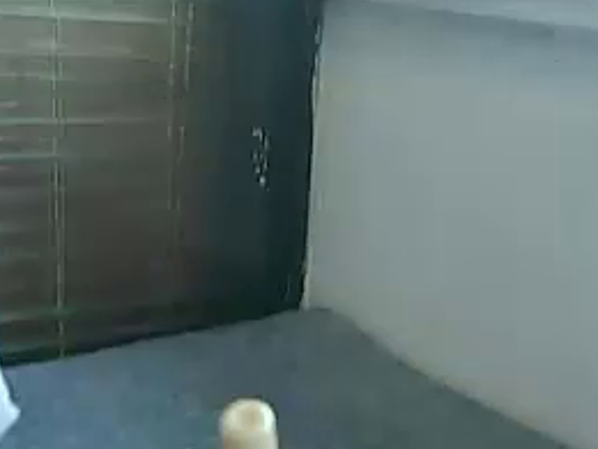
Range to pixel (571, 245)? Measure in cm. The camera is separated from pixel (571, 245) by 58.4 cm.
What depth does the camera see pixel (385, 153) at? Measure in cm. Judging by eye, pixel (385, 153) is 70.5 cm from the camera.
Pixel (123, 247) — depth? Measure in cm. Pixel (123, 247) lies at roughly 73.8 cm from the camera.
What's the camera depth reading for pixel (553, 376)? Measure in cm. Looking through the camera, pixel (553, 376) is about 61.3 cm away.
